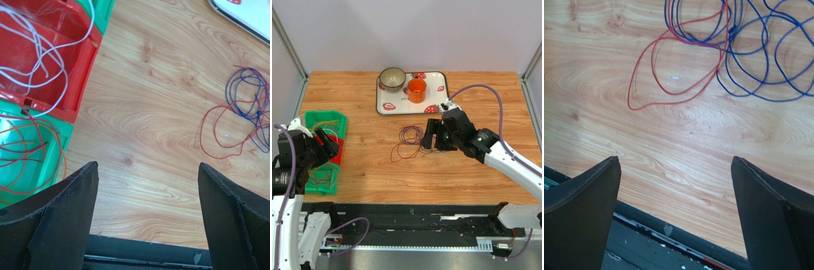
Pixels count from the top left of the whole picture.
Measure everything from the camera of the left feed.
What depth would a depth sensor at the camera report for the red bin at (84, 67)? about 301 mm
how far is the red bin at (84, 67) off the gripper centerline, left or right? left 81 mm
